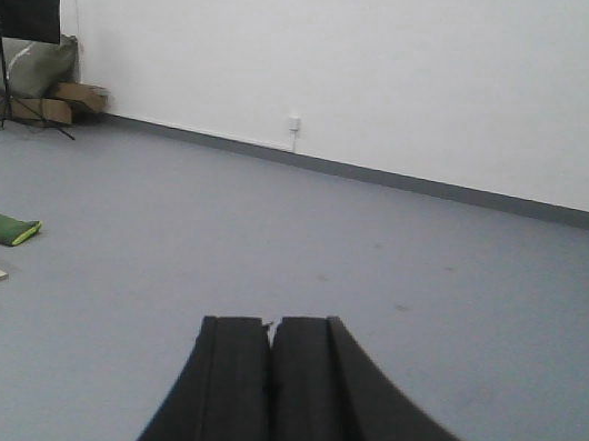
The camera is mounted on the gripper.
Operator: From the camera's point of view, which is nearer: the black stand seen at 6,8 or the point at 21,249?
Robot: the point at 21,249
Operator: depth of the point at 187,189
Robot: approx. 3.29 m
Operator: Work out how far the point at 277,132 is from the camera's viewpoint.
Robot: approx. 3.94 m
